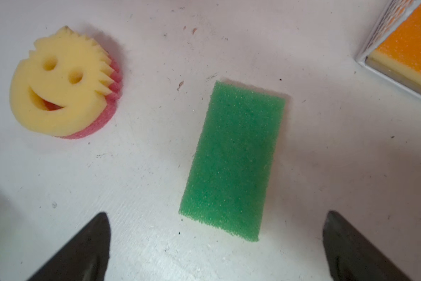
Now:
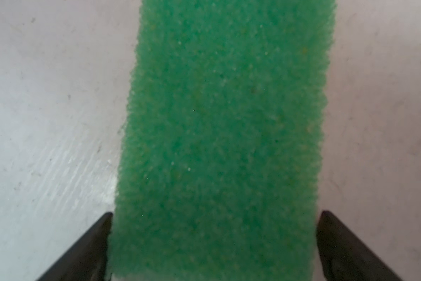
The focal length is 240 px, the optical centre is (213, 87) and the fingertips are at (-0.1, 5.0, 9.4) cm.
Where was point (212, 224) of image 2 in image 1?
[222, 200]
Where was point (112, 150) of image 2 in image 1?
[185, 165]
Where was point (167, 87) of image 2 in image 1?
[212, 143]
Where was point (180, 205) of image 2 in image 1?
[210, 190]
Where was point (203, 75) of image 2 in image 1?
[226, 140]
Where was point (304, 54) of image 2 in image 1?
[266, 139]
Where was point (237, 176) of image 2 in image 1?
[234, 182]
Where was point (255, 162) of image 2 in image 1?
[241, 178]
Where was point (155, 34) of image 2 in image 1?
[211, 122]
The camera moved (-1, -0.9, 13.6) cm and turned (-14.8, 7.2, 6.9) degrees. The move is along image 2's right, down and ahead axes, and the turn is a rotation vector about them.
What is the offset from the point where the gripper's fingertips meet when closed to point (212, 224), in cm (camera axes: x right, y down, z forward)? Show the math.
Same point in image 1: (222, 200)
Lens distortion: small, but non-square pixels can throw off triangulation
Depth by eye ≈ 8.0 cm
Right of the camera ≈ 0.0 cm
Down from the camera ≈ 4.3 cm
Offset = (right, down, depth) - fingertips = (0.0, 4.3, 8.0) - (-0.1, 5.0, 9.4) = (0.1, -0.7, -1.4) cm
Between the fingers? maybe
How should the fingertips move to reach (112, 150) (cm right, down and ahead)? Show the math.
Same point in image 1: (185, 165)
Lens distortion: small
Without the rotation = (185, 165) rotated by (14.8, -7.2, -6.9) degrees = (162, 106)
Shift in x = 162 - 112 = 50 px
Pixels from centre = 162 - 213 = -51 px
Depth = (focal length * move right - pixels from centre * move ahead) / shift = (240 * (-1) - (-51) * 13.6) / 50 = (-240 - (-693.6)) / 50 = 453.6 / 50 = 9.1 cm
Right of the camera ≈ -3.8 cm
Down from the camera ≈ 2.2 cm
Offset = (right, down, depth) - fingertips = (-3.8, 2.2, 9.1) - (-0.1, 5.0, 9.4) = (-3.7, -2.8, -0.3) cm
Between the fingers? no
